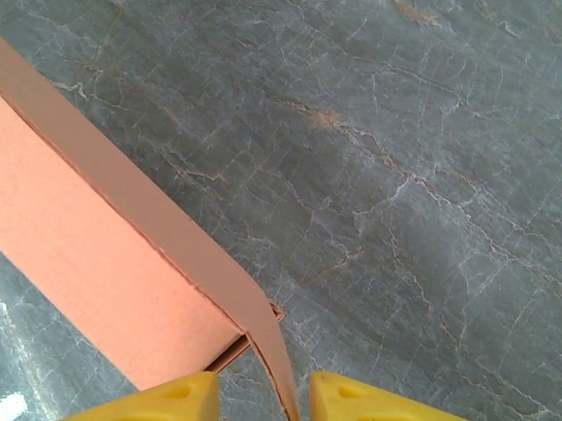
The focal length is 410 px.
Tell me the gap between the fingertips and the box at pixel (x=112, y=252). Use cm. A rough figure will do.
Estimated at 5 cm.
